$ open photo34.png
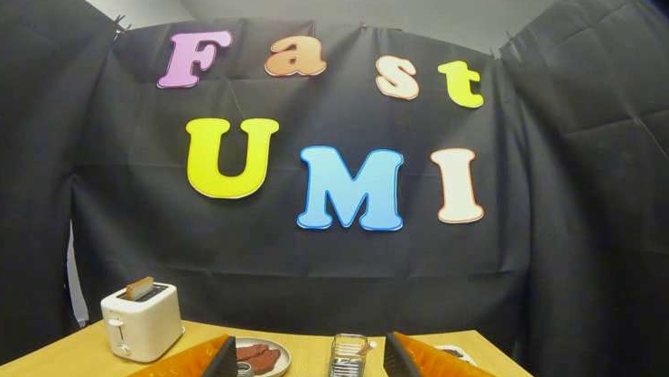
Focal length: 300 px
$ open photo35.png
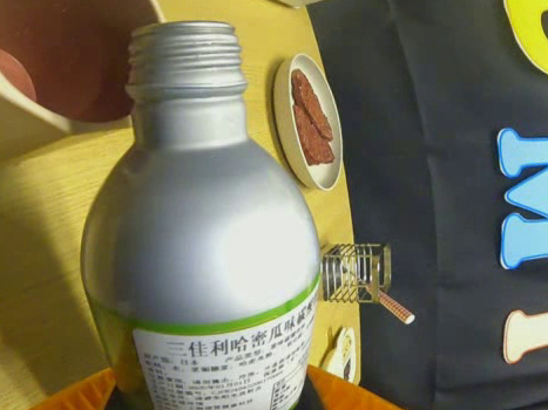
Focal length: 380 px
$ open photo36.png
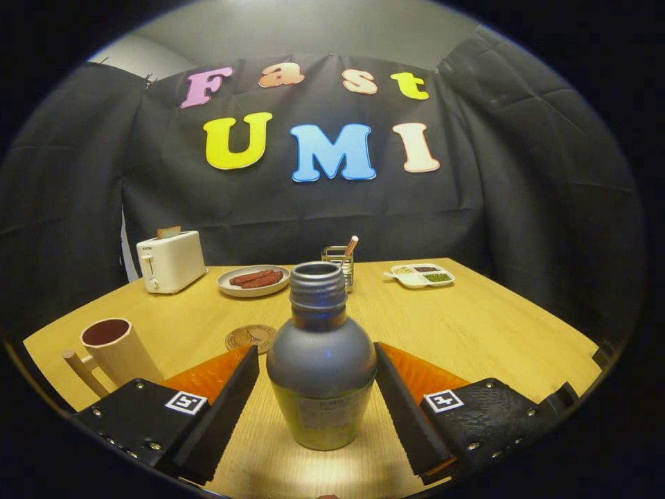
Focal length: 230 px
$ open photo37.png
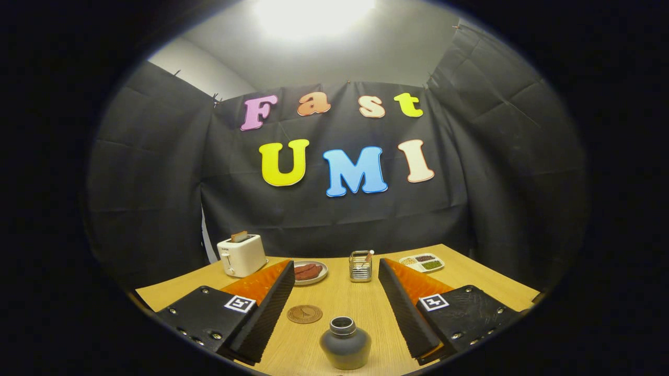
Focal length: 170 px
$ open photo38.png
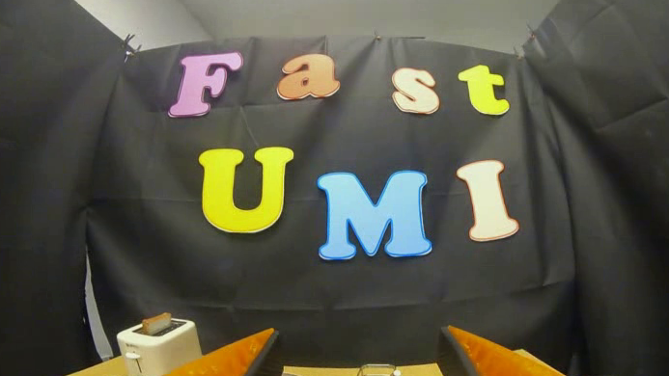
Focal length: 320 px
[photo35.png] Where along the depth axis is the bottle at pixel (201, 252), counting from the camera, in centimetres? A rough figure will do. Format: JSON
{"answer_cm": 8}
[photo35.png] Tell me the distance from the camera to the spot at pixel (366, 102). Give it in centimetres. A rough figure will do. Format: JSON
{"answer_cm": 80}
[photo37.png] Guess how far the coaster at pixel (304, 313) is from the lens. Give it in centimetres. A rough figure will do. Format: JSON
{"answer_cm": 32}
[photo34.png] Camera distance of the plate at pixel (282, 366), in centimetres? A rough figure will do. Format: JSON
{"answer_cm": 51}
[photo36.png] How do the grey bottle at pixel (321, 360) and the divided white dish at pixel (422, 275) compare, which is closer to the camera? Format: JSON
{"answer": "grey bottle"}
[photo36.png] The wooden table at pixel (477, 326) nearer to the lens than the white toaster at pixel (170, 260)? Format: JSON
{"answer": true}
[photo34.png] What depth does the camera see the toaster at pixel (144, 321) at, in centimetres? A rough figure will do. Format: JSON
{"answer_cm": 47}
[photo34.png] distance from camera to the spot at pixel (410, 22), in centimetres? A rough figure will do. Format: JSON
{"answer_cm": 133}
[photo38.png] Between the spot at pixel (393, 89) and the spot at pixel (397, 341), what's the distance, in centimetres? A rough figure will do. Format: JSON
{"answer_cm": 99}
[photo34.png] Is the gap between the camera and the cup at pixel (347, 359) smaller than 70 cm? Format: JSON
{"answer": true}
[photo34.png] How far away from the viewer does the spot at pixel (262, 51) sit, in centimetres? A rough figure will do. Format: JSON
{"answer_cm": 105}
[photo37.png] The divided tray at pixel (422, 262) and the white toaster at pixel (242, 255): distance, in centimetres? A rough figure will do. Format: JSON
{"answer_cm": 68}
